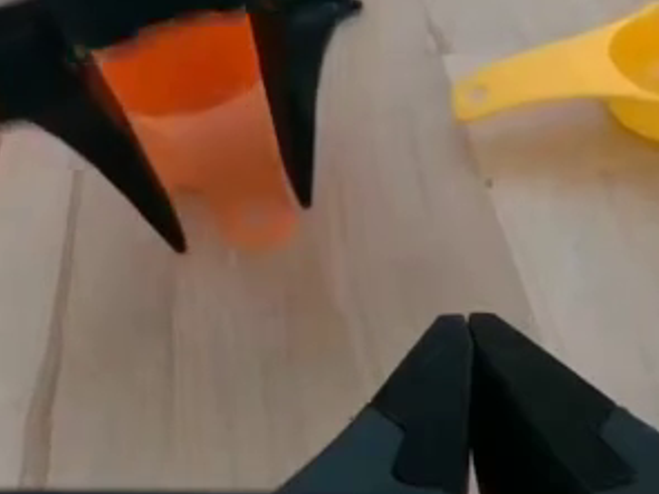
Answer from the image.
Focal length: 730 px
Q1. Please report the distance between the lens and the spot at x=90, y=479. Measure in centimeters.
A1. Depth: 26.4cm.

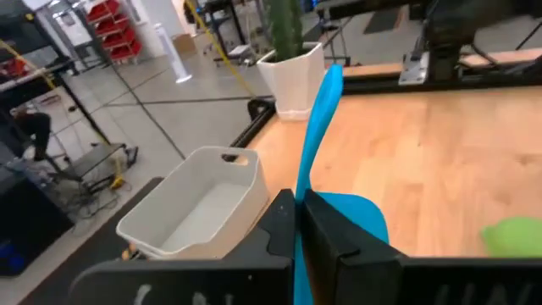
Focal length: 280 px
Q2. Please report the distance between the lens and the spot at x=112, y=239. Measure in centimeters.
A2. Depth: 172.7cm.

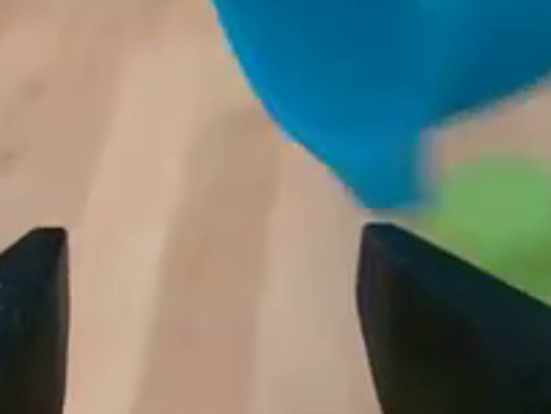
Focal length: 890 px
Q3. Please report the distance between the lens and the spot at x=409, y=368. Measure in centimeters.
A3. Depth: 9.6cm.

